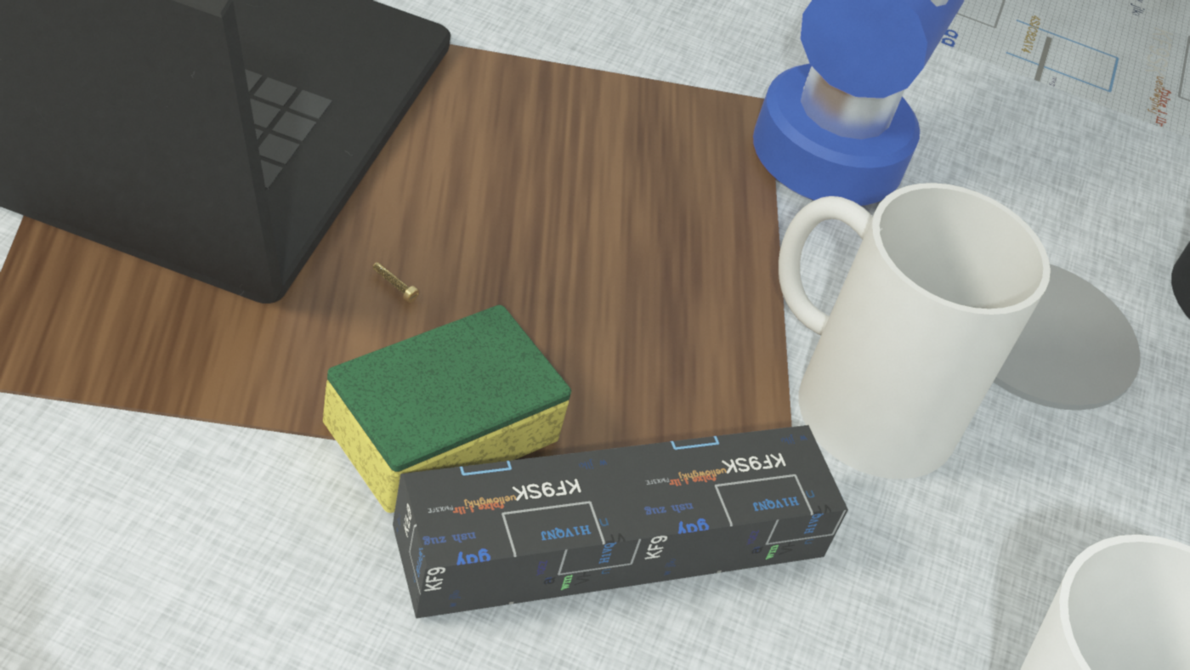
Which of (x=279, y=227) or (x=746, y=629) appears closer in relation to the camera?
(x=746, y=629)

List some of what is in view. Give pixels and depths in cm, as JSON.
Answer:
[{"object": "bolt", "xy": [397, 283], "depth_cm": 72.7}, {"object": "sponge", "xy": [444, 401], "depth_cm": 64.7}]

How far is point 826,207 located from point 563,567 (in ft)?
0.654

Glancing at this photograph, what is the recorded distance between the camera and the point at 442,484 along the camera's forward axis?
0.617m

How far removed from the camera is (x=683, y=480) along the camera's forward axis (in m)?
0.641

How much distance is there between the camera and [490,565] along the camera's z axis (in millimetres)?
602

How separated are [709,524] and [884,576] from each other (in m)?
0.096

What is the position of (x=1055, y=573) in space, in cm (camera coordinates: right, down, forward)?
(20.2, 10.5, 69.4)

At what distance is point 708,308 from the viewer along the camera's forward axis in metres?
0.761

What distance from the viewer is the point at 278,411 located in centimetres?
67.1

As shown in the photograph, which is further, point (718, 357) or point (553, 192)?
point (553, 192)

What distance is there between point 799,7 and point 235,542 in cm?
50.4

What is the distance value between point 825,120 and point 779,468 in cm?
23.2

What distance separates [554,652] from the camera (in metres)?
0.620

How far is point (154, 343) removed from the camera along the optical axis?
683 mm

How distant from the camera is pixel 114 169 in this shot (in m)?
0.647

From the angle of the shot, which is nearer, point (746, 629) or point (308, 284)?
point (746, 629)

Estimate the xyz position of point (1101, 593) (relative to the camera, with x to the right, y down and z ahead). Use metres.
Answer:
(0.189, 0.096, 0.589)
